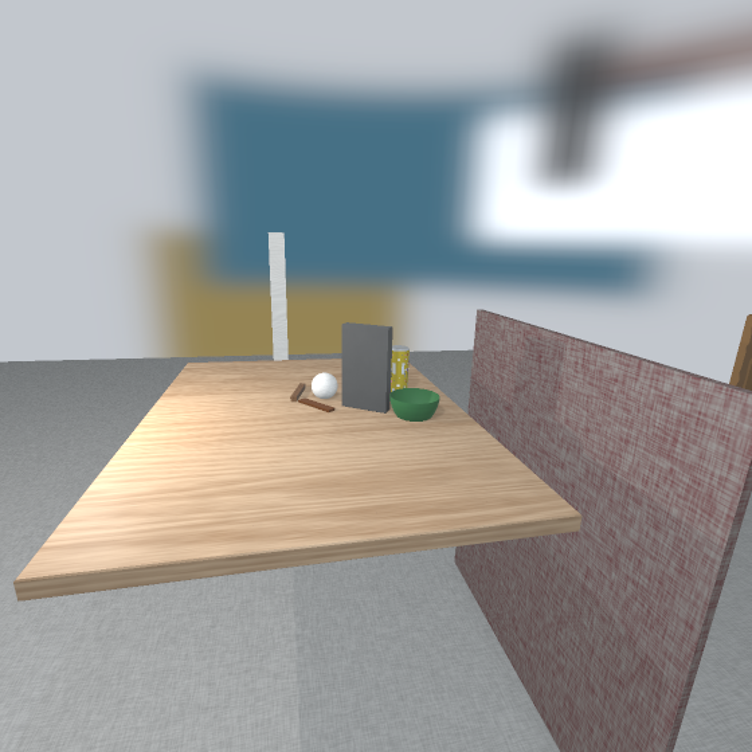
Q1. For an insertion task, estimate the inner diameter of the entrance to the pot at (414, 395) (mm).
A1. 113

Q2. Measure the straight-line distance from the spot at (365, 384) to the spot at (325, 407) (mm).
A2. 111

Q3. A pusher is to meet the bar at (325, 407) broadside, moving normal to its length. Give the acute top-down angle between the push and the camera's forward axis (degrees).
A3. 38

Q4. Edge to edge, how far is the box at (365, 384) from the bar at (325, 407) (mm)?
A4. 31

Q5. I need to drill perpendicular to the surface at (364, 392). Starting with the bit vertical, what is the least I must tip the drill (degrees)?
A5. 90

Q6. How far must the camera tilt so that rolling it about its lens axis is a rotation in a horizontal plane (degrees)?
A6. 74

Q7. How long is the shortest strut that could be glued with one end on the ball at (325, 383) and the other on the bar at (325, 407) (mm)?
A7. 18

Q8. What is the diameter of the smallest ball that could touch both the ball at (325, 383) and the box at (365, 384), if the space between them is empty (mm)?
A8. 31

